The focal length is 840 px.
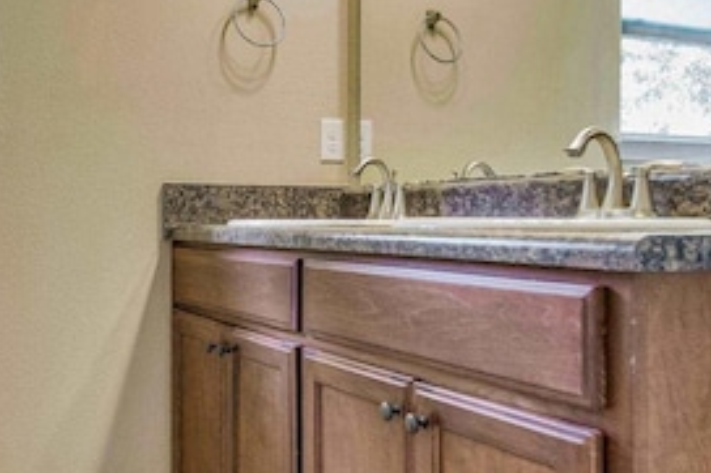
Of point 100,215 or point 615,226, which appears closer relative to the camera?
point 615,226

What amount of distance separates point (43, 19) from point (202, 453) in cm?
111

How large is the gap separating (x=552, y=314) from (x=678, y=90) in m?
0.79

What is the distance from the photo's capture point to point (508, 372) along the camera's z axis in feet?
3.39

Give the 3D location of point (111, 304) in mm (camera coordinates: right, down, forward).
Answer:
(-621, 173, 2047)

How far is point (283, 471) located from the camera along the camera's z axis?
155 centimetres

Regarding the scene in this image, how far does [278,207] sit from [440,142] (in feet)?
1.52

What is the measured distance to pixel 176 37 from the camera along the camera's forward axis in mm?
2135

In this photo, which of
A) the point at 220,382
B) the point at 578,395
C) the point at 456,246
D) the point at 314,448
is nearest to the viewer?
the point at 578,395

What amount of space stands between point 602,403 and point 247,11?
163 centimetres

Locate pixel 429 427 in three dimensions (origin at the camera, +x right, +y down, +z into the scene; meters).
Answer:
(0.10, 0.26, 1.16)

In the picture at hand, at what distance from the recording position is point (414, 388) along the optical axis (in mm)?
1204

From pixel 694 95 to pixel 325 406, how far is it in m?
0.84

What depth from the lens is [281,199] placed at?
2.27 meters

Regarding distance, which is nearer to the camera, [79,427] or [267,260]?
[267,260]

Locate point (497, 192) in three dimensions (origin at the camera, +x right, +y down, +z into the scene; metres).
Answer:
(0.30, -0.10, 1.91)

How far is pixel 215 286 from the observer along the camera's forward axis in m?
1.86

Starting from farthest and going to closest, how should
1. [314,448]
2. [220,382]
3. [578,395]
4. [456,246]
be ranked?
[220,382] → [314,448] → [456,246] → [578,395]

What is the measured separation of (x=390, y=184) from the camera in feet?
7.01

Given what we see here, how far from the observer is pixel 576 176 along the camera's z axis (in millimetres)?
1715

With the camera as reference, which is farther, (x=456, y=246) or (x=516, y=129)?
(x=516, y=129)

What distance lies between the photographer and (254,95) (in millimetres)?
2256

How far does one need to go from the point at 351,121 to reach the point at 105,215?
76 centimetres
